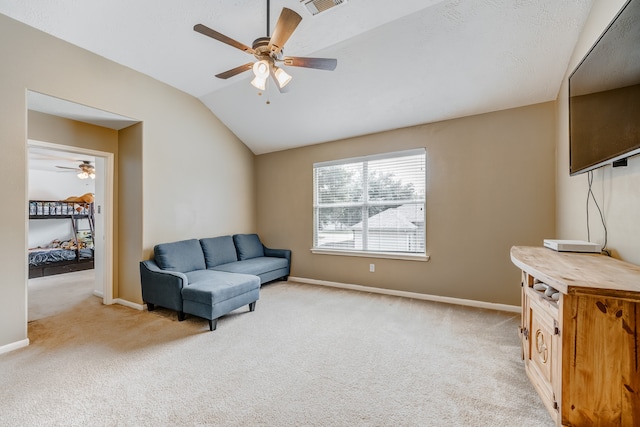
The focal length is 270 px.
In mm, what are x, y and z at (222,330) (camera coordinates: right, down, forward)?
(-1044, 1252, 2906)

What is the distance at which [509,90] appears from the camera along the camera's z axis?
123 inches

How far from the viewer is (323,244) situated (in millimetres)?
4855

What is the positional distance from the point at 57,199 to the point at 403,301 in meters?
8.84

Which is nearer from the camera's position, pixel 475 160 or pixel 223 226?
pixel 475 160

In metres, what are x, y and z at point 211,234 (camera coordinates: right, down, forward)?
(-1.83, 0.35, 4.59)

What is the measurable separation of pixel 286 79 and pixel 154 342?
279cm

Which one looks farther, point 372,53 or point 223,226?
point 223,226

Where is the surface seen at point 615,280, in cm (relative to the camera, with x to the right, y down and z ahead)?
(130, 30, 120)

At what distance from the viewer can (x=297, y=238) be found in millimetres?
5062

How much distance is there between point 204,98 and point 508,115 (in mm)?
4302

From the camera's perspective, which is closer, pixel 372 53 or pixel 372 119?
pixel 372 53

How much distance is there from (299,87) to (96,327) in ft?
12.4

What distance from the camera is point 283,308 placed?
3.57m

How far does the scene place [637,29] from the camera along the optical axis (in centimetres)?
133

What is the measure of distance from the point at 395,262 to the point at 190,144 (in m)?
3.64

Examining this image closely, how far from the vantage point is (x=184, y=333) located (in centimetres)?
286

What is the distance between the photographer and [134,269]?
3684 mm

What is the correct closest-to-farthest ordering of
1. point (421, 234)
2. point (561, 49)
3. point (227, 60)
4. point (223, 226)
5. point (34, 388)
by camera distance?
1. point (34, 388)
2. point (561, 49)
3. point (227, 60)
4. point (421, 234)
5. point (223, 226)

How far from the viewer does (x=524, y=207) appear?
3291 mm

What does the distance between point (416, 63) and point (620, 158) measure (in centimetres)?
210

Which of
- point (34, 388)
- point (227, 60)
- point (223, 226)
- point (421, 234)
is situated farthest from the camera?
point (223, 226)

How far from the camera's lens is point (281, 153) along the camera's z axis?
5.26m
